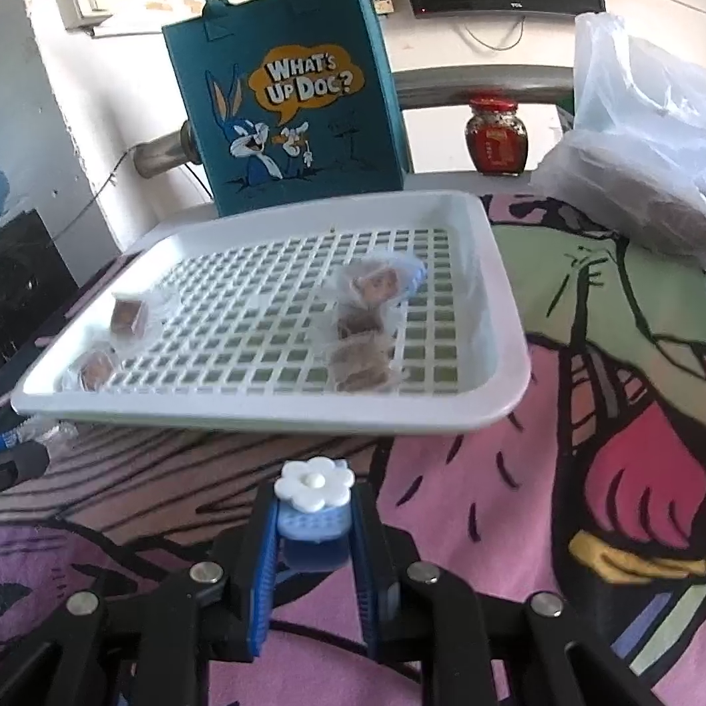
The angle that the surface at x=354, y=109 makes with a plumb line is 5°.
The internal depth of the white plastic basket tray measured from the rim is 0.03 m.
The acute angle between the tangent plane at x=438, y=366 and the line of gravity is 87°.
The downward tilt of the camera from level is 38°.
